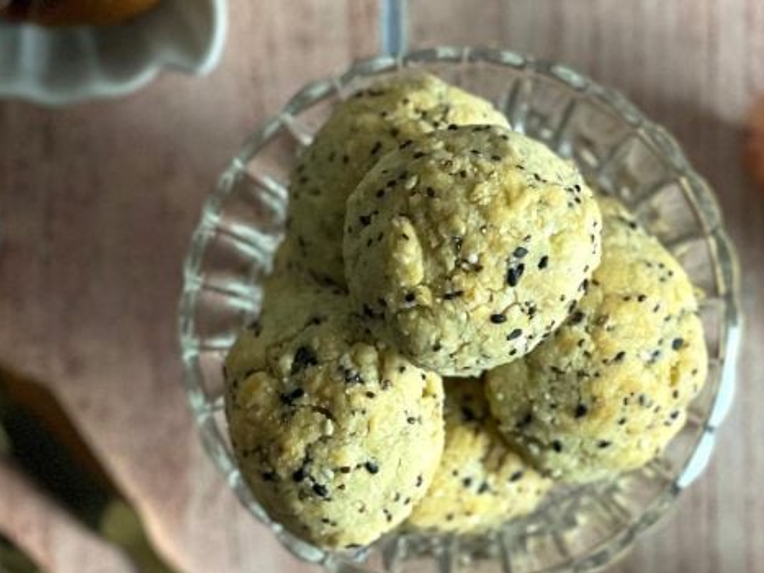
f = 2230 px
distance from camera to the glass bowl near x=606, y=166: 52 cm.
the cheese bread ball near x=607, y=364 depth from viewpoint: 45 cm.
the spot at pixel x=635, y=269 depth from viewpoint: 45 cm.
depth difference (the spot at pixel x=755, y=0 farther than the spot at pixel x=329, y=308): 11 cm.
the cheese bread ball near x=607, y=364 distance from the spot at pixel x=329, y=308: 6 cm.
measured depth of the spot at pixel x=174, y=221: 56 cm.
